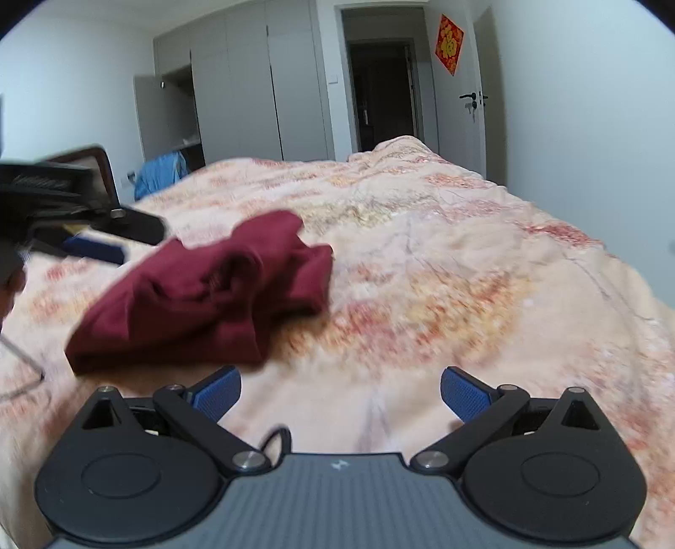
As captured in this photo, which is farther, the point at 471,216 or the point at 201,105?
the point at 201,105

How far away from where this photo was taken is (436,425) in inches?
6.44

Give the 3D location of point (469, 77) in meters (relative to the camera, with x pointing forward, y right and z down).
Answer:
(1.671, 0.894, -1.516)

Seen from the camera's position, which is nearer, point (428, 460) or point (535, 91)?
point (428, 460)

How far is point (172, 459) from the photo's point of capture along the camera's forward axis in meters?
0.051

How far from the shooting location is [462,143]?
2.145 metres

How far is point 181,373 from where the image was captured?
0.219 meters

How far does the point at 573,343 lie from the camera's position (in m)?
0.182

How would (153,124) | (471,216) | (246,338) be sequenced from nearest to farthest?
(246,338), (471,216), (153,124)

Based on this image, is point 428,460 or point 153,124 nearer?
point 428,460

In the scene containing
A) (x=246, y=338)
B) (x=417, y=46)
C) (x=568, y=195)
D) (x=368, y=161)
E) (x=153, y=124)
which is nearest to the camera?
(x=246, y=338)

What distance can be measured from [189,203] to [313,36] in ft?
7.521

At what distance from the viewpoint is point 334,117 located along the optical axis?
8.237 ft

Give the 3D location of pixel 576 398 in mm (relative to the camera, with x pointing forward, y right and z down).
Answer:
(72, 72, 31)

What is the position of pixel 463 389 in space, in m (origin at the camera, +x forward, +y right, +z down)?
(0.109, 0.046, 0.036)

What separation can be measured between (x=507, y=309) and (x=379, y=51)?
14.742 feet

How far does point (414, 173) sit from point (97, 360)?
76.8cm

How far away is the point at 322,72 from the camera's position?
90.69 inches

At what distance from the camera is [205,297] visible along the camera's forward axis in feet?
0.737

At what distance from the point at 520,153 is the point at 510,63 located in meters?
0.713

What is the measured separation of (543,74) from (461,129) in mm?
856

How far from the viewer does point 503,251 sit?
0.328 metres

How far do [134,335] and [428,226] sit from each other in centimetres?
38.1
